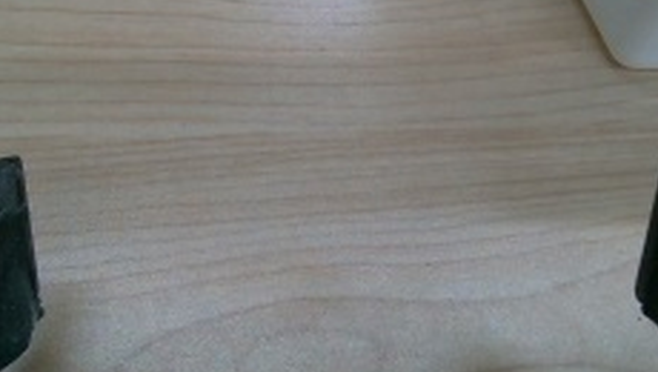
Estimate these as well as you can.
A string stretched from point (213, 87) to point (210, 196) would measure 2.7 cm.
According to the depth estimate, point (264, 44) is 14.2 cm from the camera.
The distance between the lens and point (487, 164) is 13.5 cm.
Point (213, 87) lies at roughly 13.3 cm from the camera.
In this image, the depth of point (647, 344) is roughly 12.0 cm.
